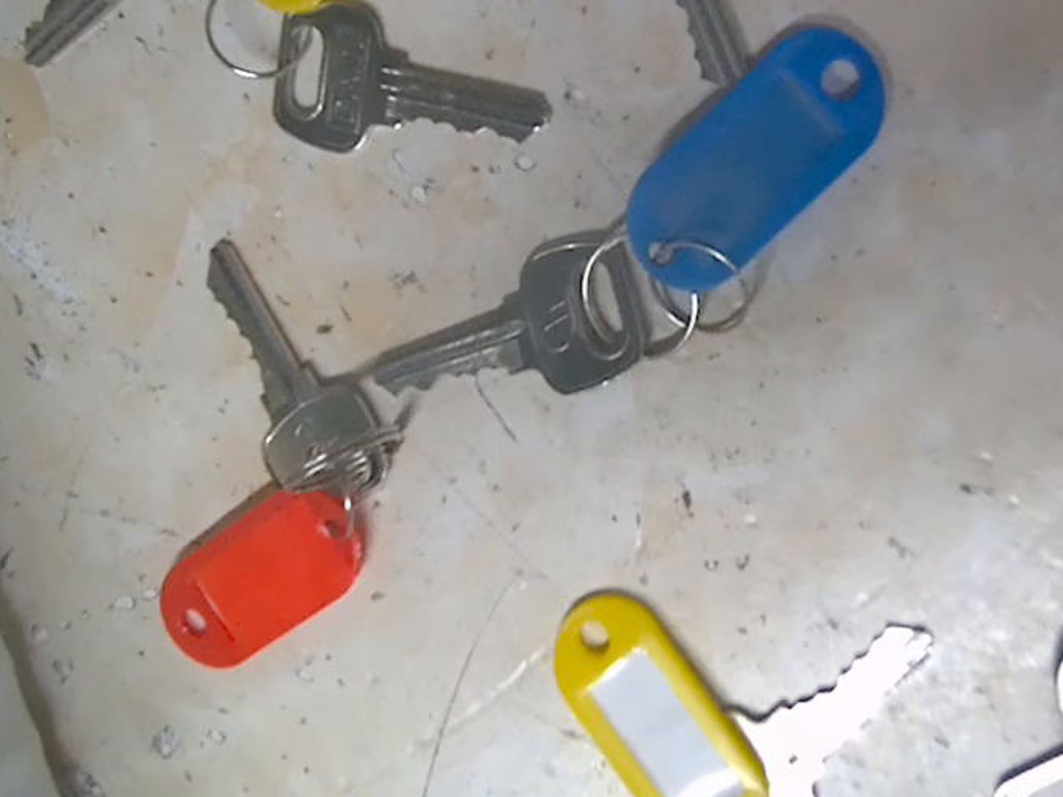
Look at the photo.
Width across the plastic tag located at [792, 126], please. Use centimeters. A rough figure will do. Around 2 cm
The plastic tag located at [792, 126]: how long in centimeters? A rough figure will do. Around 5 cm
What's the camera's distance to the plastic tag located at [792, 126] in centimeters? A rough figure will do. Around 17 cm
